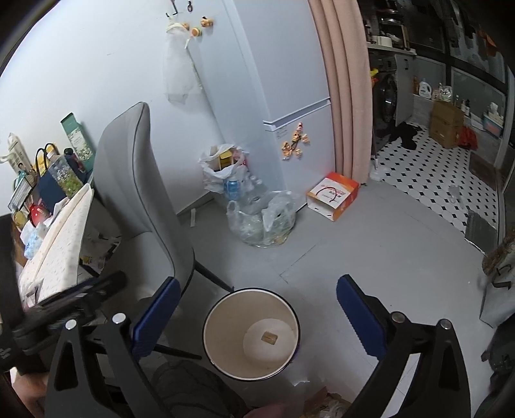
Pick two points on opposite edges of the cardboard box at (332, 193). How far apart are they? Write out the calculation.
Real size ≈ 21.7 cm
Edge pixels: (319, 182), (347, 207)
Size in pixels = √((347 − 319)² + (207 − 182)²) = 38 px
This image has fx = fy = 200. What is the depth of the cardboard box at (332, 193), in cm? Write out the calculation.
Distance = focal length × real size / size in pixels = 200 × 21.7 / 38 = 114.2 cm
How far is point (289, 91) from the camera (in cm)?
70.5
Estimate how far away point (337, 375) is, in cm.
56.8
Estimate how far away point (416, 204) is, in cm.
96.3
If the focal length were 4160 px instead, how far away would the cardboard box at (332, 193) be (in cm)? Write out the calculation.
Distance = focal length × real size / size in pixels = 4160 × 21.7 / 38 = 2375.6 cm
